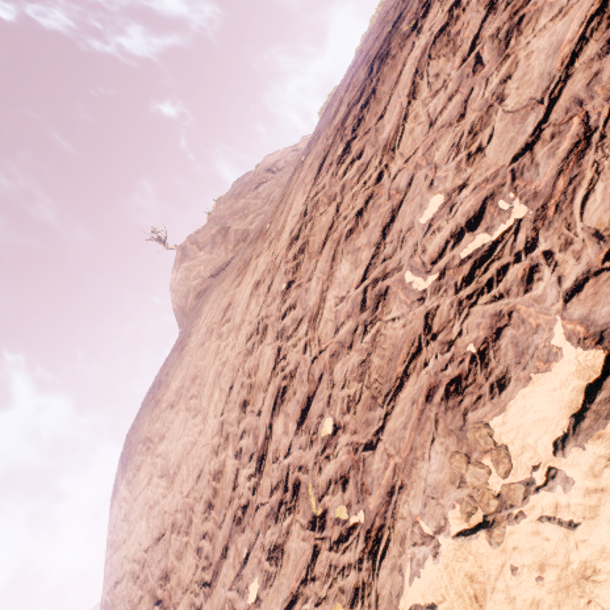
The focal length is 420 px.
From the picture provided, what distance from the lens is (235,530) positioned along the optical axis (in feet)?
28.4

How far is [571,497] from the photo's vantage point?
6.73ft

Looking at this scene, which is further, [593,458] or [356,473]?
[356,473]

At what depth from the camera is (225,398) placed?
11.3 meters

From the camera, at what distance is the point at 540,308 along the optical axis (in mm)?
2685

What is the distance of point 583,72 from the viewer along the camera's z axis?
118 inches

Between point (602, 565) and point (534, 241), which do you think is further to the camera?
point (534, 241)

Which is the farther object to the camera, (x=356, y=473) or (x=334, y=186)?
(x=334, y=186)

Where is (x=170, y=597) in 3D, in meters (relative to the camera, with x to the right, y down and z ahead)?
(-3.50, 7.42, 11.27)

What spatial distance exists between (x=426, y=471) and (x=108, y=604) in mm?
16075

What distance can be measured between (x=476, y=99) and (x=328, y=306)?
11.6 ft

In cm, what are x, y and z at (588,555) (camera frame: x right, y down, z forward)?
(110, 97, 183)

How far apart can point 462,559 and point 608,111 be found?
278cm

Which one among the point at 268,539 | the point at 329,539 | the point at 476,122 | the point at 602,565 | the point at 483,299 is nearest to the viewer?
the point at 602,565

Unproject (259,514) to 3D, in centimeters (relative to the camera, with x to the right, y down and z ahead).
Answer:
(-81, 355, 751)

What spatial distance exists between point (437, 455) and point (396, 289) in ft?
6.61

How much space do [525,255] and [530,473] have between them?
140 cm

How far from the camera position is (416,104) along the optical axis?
5.70m

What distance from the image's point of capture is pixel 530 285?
9.31ft

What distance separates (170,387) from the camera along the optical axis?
17.1 m

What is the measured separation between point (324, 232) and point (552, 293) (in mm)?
5361

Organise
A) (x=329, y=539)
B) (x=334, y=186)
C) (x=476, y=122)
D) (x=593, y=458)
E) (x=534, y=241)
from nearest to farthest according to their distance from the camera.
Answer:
(x=593, y=458) → (x=534, y=241) → (x=476, y=122) → (x=329, y=539) → (x=334, y=186)

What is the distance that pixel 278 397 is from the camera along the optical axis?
792 centimetres
